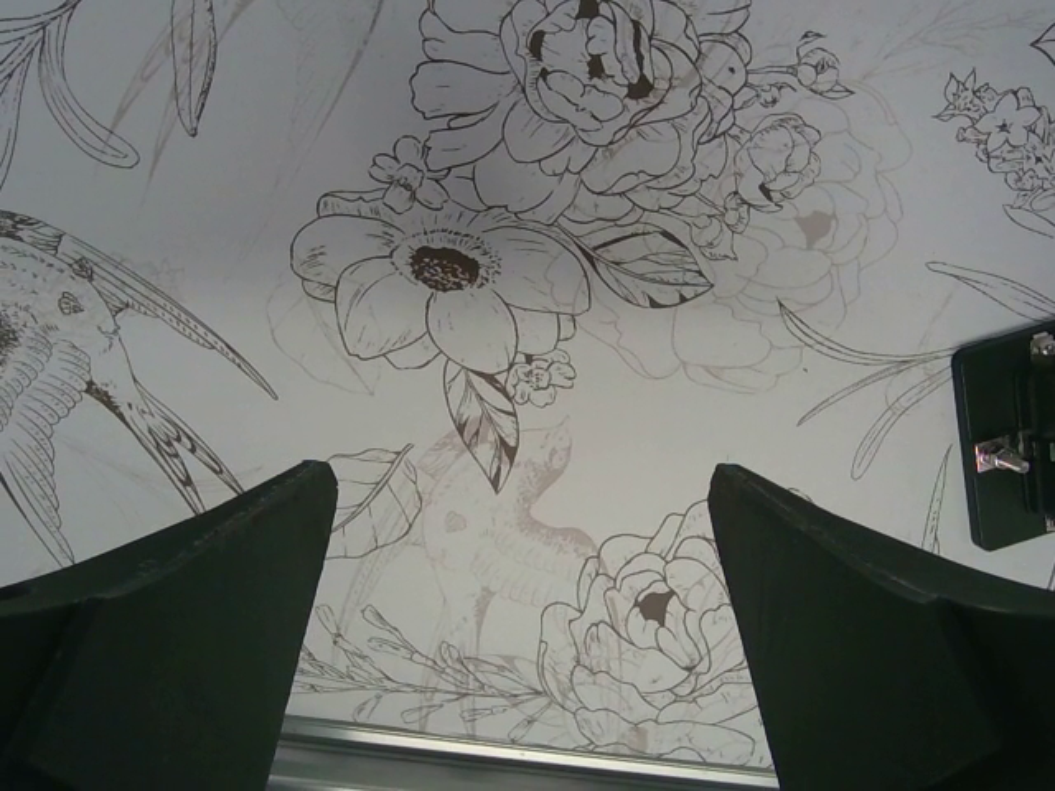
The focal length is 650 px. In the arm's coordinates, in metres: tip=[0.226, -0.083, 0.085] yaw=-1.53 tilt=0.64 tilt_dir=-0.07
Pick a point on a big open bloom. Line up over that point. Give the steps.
Big open bloom: at (437, 280)
Spot straight below the gripper: (492, 393)
Gap right in the picture ≈ -0.018 m
Gap up in the picture ≈ 0.040 m
Picture right, in the arm's axes = (cos(yaw), sin(yaw)) = (cos(-1.53), sin(-1.53)) = (0.041, -0.999)
Picture up, in the arm's axes = (-sin(yaw), cos(yaw)) = (0.999, 0.041)
Move = gap right × picture right + gap up × picture up = -0.018 × (0.041, -0.999) + 0.040 × (0.999, 0.041) = (0.039, 0.020) m
Target = tip + move = (0.226, -0.083) + (0.039, 0.020) = (0.265, -0.063) m
Length of the move = √(0.039² + 0.020²) = 0.044 m
Already lined up (within 0.02 m)? 0.044 ≥ 0.02, so no
